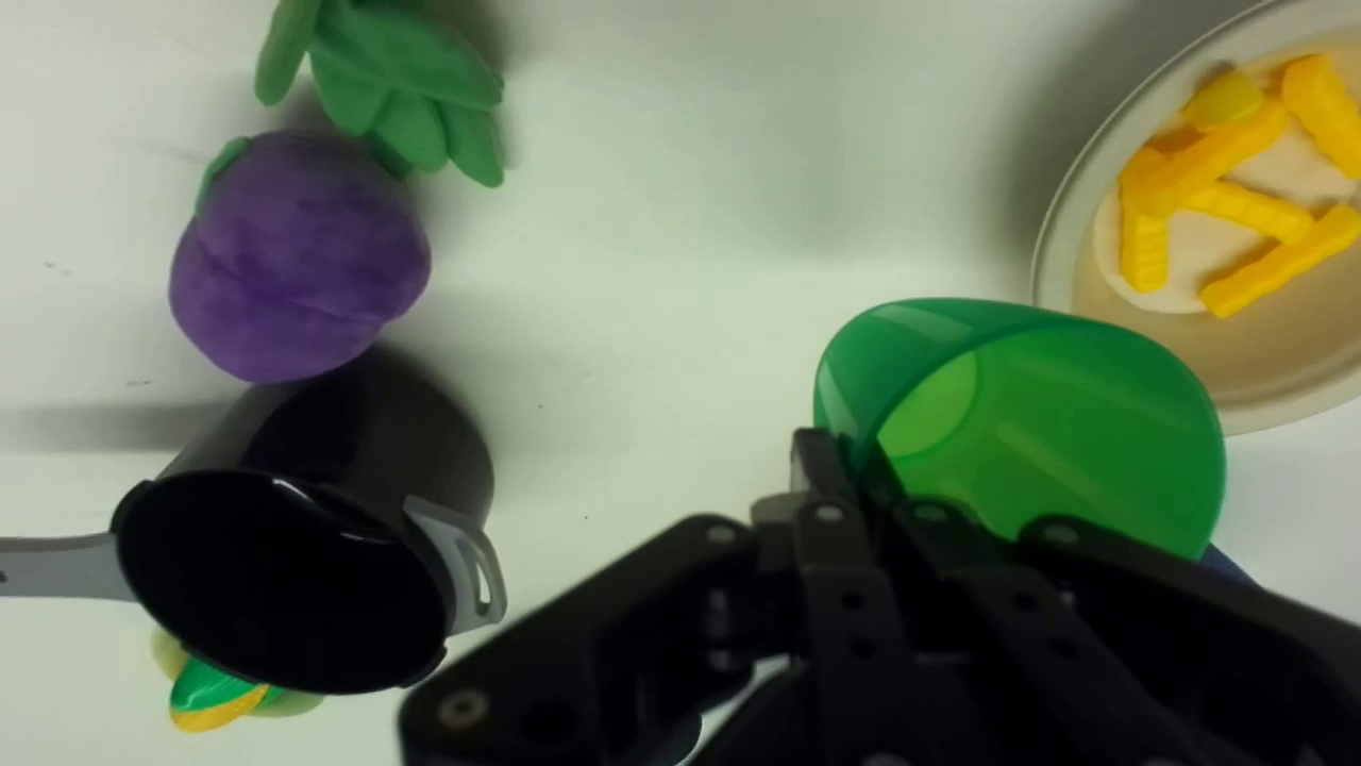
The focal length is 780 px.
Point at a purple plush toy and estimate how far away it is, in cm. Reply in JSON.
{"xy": [300, 269], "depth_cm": 22.8}
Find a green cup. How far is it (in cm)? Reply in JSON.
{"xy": [1037, 416], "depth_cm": 20.0}
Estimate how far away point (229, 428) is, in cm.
26.1
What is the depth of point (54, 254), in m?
0.29
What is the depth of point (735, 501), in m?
0.36
